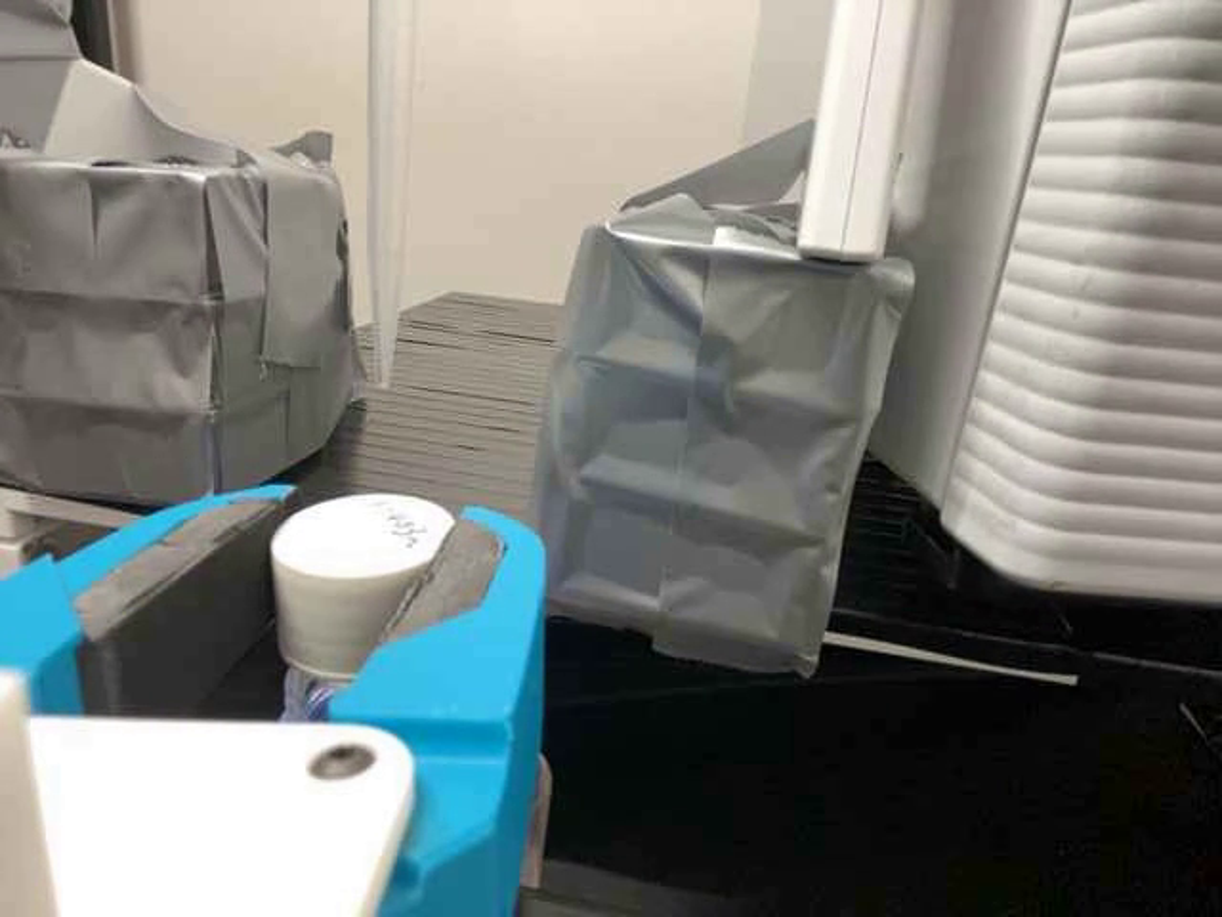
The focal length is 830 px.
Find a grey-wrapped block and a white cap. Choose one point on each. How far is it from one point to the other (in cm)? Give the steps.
Grey-wrapped block: pixel (718, 373), depth ~ 21.8 cm
White cap: pixel (337, 581), depth ~ 10.9 cm
Difference in the image plane ~ 7.5 cm
Depth difference = 21.8 - 10.9 = 10.9 cm
Distance = sqrt(difference in the image plane**2 + depth difference**2) = sqrt(7.5**2 + 10.9**2) = 13.2 cm
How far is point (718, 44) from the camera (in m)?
0.864
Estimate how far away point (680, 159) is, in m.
0.910
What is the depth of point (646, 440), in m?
0.228
